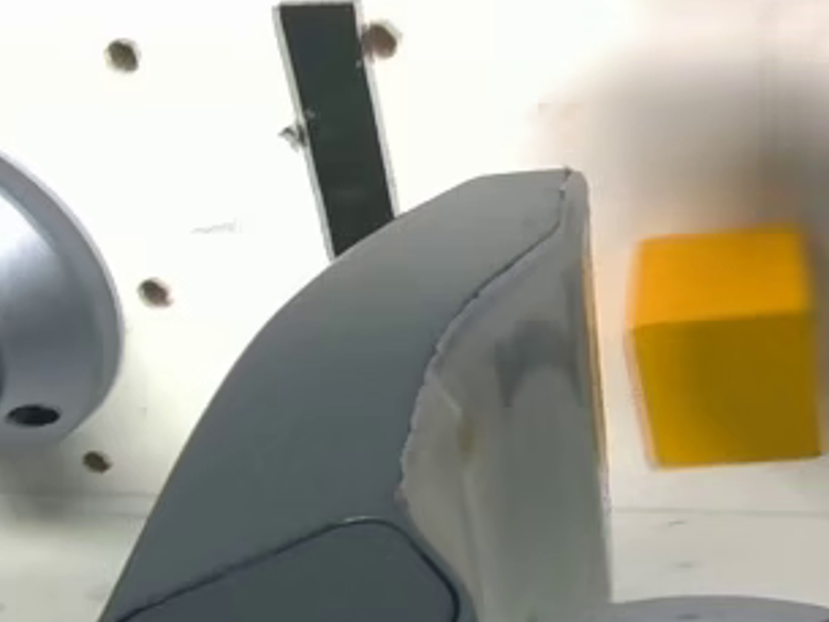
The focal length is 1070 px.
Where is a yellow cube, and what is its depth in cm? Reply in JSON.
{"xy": [724, 305], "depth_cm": 22.8}
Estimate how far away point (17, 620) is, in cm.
36.5
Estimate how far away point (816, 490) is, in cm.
29.4
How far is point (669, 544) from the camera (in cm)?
31.1
